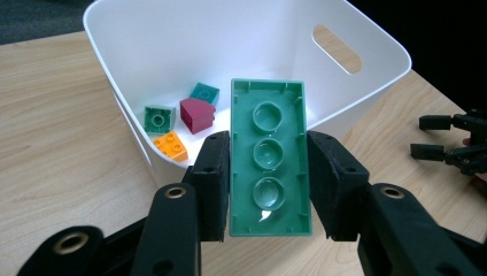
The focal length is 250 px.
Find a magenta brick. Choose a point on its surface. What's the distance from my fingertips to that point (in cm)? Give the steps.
Where the fingertips would meet: at (265, 154), depth: about 11.4 cm
Magenta brick: at (196, 109), depth: about 29.4 cm
Ahead = object depth - fingertip depth = 29.4 - 11.4 = 18.0 cm
Right of the fingertips: about -6.5 cm
Down from the fingertips: about -4.1 cm
Distance = sqrt(ahead^2 + right^2 + down^2) = sqrt(18.0^2 + (-6.5)^2 + (-4.1)^2) = 19.6 cm
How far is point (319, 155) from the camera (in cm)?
8.8
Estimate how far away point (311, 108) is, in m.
0.369
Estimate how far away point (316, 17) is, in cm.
31.1
